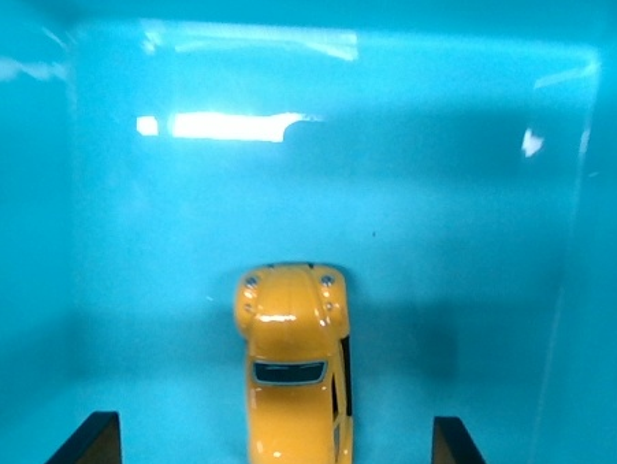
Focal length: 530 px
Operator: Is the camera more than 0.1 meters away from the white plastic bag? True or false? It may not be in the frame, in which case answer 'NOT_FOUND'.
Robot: NOT_FOUND
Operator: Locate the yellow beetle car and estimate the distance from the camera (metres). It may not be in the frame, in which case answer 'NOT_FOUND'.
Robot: (x=296, y=379), 0.205 meters
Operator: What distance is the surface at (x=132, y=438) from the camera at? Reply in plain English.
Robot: The camera is 0.250 meters from the surface at (x=132, y=438).
